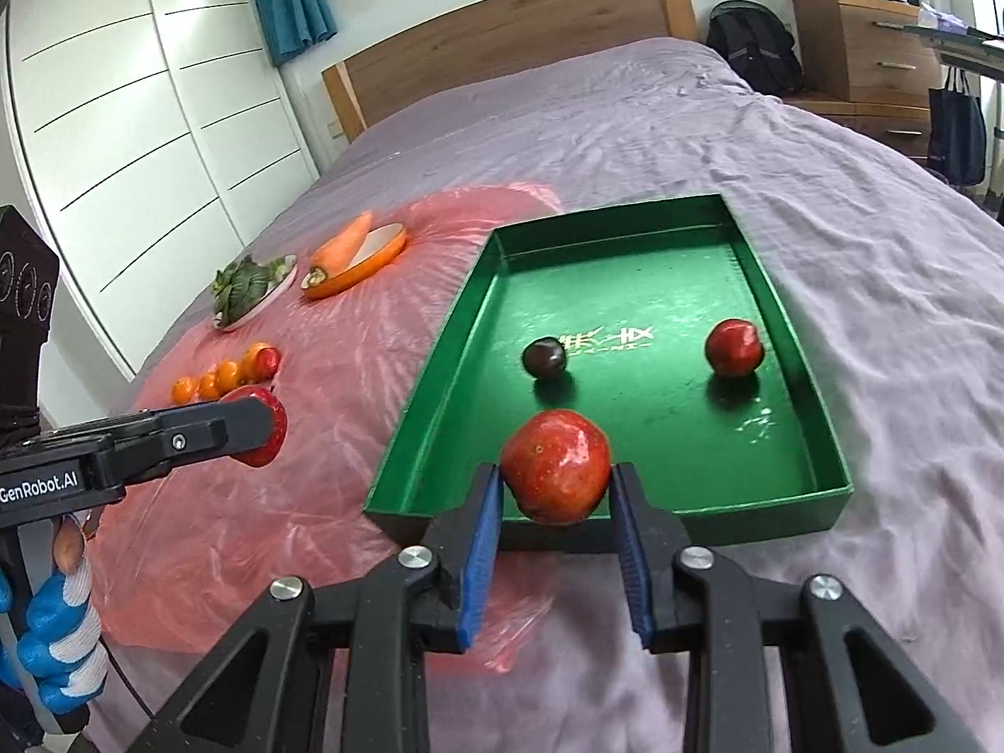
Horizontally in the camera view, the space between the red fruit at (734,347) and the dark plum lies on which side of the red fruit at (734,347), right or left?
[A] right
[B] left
[B]
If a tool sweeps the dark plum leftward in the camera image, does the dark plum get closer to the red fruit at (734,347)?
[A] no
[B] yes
[A]
